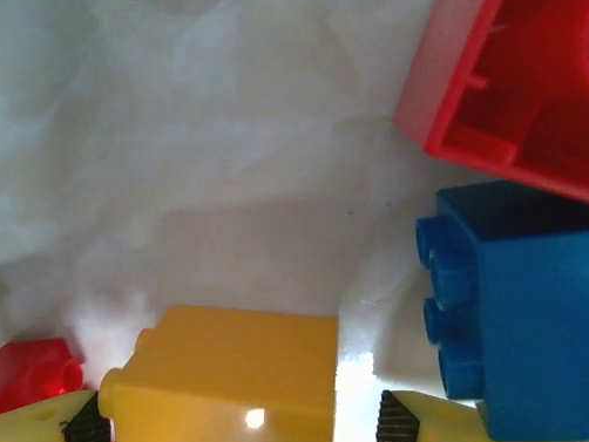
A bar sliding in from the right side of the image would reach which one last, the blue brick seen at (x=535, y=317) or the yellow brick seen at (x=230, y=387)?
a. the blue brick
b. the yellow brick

b. the yellow brick

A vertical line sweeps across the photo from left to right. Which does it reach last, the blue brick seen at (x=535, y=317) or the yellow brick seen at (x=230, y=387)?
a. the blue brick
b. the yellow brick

a. the blue brick

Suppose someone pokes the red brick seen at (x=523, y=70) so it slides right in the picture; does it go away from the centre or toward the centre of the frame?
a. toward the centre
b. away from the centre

b. away from the centre

